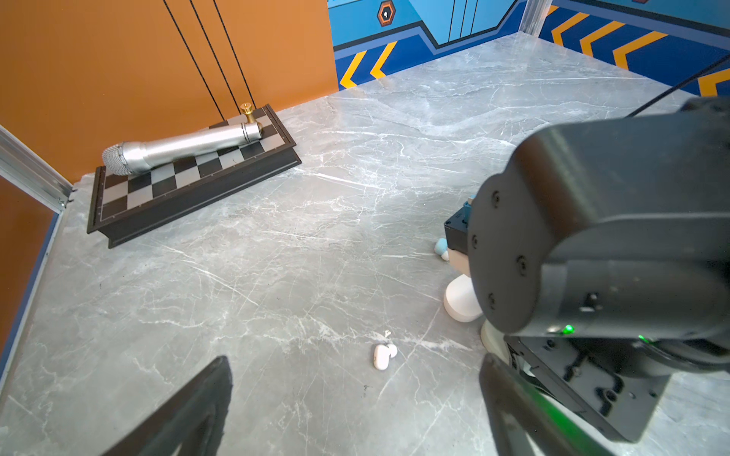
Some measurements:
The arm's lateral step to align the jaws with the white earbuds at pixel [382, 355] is twenty-five millimetres to the right.
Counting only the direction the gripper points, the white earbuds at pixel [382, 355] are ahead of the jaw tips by one hundred nine millimetres.
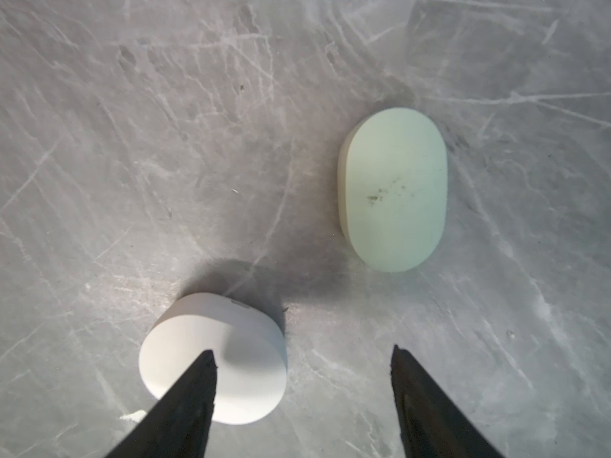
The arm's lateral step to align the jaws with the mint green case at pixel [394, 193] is thirty-three millimetres to the right.
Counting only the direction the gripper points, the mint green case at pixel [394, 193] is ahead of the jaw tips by thirty-one millimetres.
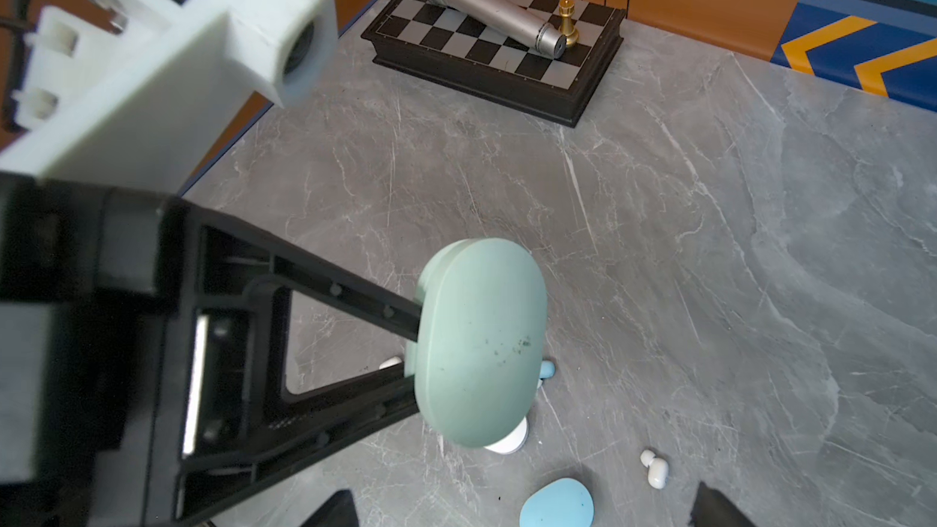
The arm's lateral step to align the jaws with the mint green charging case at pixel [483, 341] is thirteen millimetres to the left.
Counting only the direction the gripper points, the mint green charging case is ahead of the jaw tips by thirty-five millimetres.
